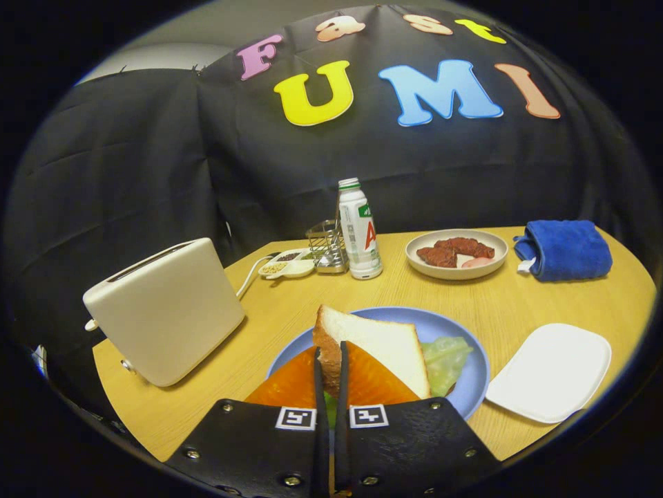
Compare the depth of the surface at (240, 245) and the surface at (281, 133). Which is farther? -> surface at (240, 245)
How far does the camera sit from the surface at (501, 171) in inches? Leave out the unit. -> 20.1
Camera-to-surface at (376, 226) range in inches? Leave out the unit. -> 29.3
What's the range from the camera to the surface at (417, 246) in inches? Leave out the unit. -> 18.1
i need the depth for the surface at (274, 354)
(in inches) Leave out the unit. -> 9.9
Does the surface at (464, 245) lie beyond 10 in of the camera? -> Yes
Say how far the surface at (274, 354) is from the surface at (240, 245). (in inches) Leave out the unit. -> 34.0
